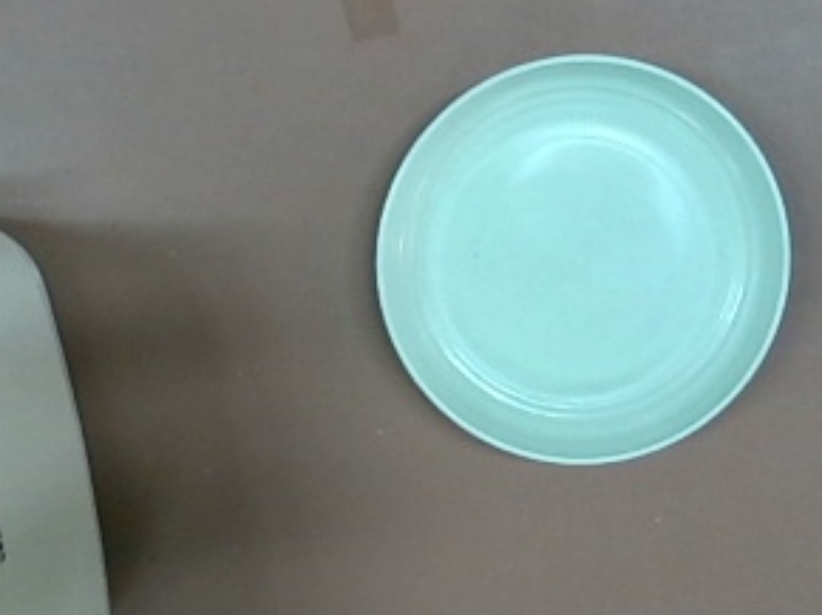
**Question:** Is more or less of the mint-green plate @ [582, 256] found on the photo's left half than on its right half?
**Answer:** less

**Question:** If the mint-green plate @ [582, 256] gets towed away from the middle of the image, which side goes last, left or right?
**Answer:** left

